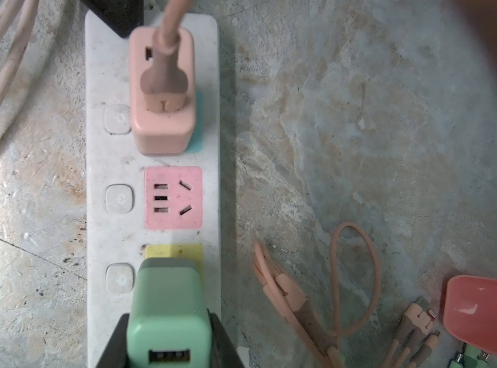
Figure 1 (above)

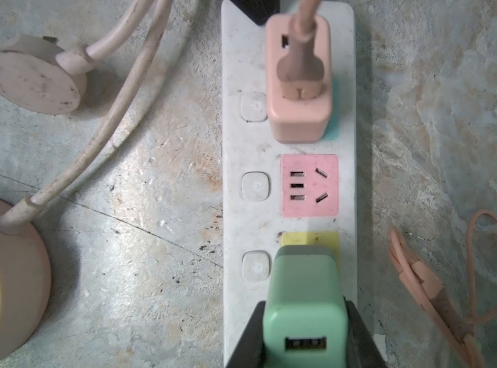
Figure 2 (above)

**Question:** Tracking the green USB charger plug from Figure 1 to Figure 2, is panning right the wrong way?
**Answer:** no

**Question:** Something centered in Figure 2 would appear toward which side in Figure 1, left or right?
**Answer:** left

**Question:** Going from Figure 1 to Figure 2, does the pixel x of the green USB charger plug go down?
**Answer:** no

